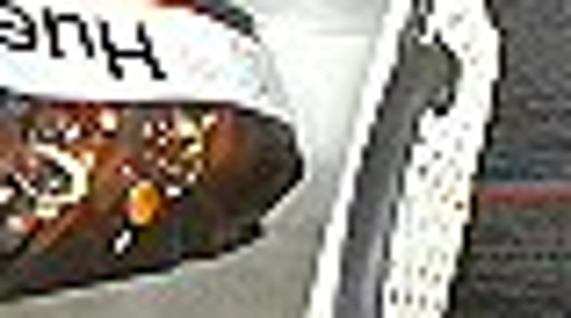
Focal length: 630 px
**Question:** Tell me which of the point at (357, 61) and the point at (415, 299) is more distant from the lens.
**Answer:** The point at (357, 61)

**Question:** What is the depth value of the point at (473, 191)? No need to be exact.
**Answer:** 15 inches

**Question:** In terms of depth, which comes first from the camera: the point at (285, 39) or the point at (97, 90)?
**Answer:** The point at (97, 90)

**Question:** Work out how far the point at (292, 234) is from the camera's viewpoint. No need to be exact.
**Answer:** 16 inches

